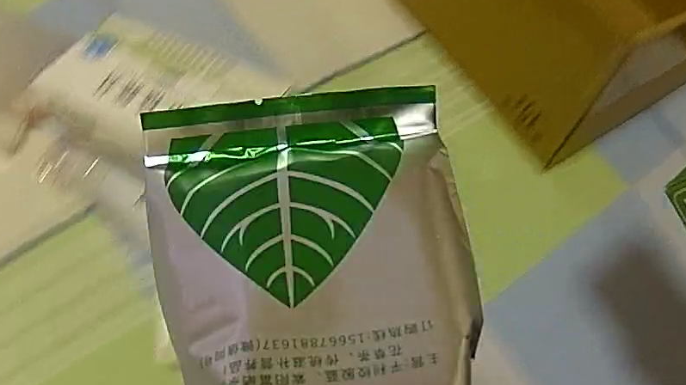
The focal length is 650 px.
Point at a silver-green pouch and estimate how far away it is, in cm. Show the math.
Position in the image: (311, 249)
Edges: (183, 373), (473, 349)
Size in pixels = sqrt((473 - 183)**2 + (373 - 349)**2) = 291 px
Real size ~ 4.8 cm
Distance from the camera = focal length * real size / size in pixels = 650 * 4.8 / 291 = 10.7 cm
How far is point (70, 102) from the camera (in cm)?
30.4
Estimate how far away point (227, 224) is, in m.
0.10
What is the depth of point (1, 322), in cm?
33.4
